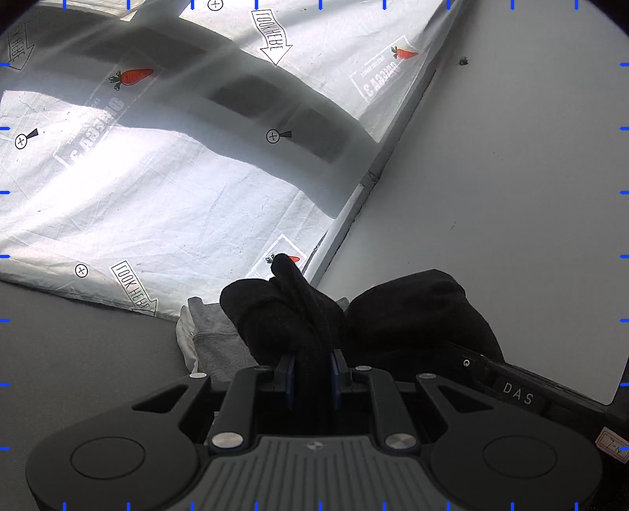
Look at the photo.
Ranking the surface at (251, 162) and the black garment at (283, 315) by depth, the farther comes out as the surface at (251, 162).
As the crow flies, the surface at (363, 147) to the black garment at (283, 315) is 53.0 cm.
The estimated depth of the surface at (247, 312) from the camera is 14.9 cm.
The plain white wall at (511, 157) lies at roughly 32.9 cm from the camera.
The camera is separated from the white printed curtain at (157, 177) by 42.0 cm.
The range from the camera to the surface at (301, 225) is 59.5 cm.
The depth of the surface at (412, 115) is 54.3 cm.
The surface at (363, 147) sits 56.2 cm from the camera.
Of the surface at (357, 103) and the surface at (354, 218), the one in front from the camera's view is the surface at (357, 103).
